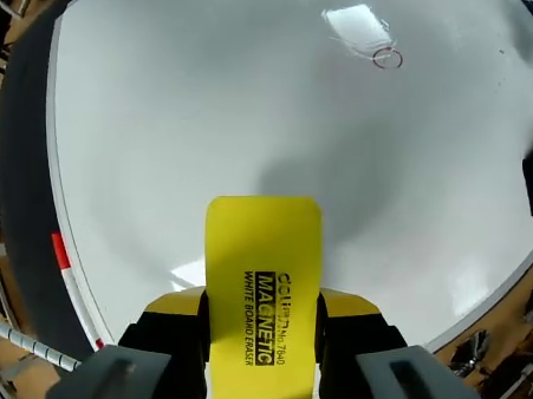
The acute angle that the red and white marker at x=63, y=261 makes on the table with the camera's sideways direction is 70°.
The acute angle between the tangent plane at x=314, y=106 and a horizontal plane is 0°.
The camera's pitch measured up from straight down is 3°.
